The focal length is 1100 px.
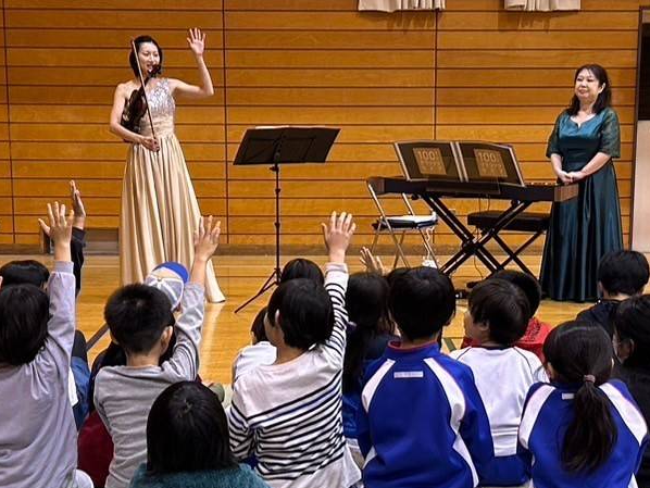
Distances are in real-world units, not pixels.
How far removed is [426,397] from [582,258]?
421cm

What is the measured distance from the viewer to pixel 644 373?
3.22 metres

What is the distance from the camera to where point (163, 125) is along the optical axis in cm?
640

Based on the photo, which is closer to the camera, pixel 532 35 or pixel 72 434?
pixel 72 434

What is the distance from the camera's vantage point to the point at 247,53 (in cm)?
895

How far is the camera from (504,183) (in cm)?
643

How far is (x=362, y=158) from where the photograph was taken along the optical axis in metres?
9.06

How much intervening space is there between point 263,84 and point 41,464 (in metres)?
6.02

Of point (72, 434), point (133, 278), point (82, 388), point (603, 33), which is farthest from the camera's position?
point (603, 33)

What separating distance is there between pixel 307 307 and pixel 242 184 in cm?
619

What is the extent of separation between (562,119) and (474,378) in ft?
13.0

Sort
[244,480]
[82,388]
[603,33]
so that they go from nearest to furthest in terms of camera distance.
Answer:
[244,480] < [82,388] < [603,33]

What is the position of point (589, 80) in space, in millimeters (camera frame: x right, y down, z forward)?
(1631, -1003, 6791)

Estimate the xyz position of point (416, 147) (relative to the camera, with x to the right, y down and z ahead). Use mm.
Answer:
(563, -590, 6746)

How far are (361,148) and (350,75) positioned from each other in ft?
1.95

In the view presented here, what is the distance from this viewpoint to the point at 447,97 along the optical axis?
29.5 feet

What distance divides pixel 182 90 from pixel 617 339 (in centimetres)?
392

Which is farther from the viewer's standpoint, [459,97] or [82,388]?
[459,97]

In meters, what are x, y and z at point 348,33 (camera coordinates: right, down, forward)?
(0.19, -1.70, 8.94)

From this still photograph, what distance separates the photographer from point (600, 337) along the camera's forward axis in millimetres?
2777

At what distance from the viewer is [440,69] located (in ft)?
29.4

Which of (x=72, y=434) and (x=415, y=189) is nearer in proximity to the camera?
(x=72, y=434)

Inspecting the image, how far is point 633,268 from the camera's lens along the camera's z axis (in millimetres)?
4115
